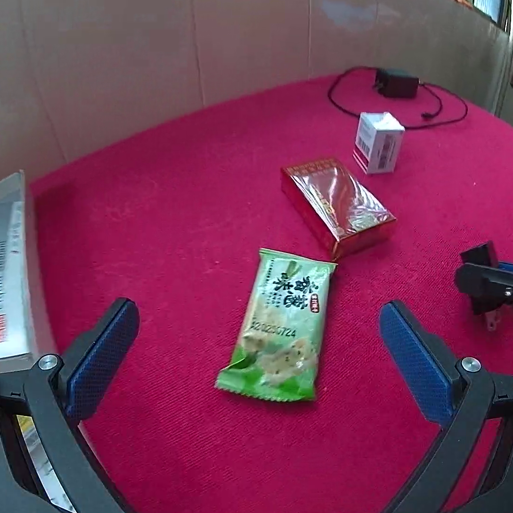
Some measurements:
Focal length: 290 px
The range from the camera to the red box @ <339, 210> is 19.2 cm.
The depth of the green cracker packet @ <274, 359> is 13.6 cm.
To fit around the green cracker packet @ <274, 359>, the fingers should spread 4.3 cm.
The small white box @ <378, 132> is at a depth of 22.0 cm.
